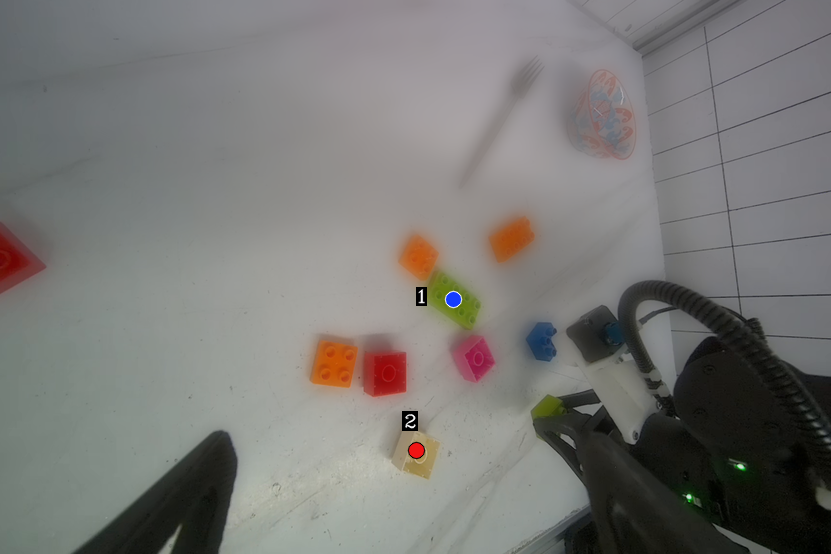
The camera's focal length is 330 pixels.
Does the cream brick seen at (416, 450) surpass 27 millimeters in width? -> yes
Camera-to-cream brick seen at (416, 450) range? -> 286 millimeters
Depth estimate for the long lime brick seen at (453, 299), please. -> 331 millimeters
